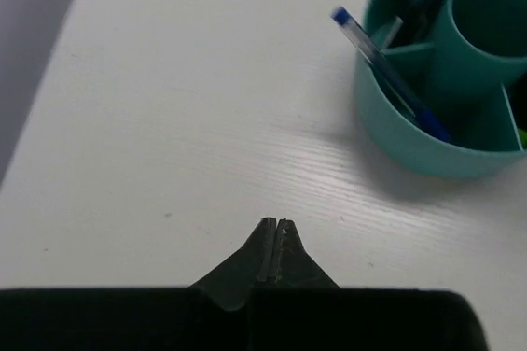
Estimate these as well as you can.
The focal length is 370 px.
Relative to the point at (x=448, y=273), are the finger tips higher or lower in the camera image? The finger tips are higher in the camera image.
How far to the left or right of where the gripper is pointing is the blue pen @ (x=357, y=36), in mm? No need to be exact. 42 millimetres right to line up with the blue pen @ (x=357, y=36).
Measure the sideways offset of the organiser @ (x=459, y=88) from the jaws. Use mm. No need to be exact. From here, 107 millimetres right.
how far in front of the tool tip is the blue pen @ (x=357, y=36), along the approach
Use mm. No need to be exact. Roughly 115 millimetres ahead of the tips.
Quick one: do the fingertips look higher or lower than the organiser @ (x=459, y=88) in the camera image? The fingertips are lower in the camera image.
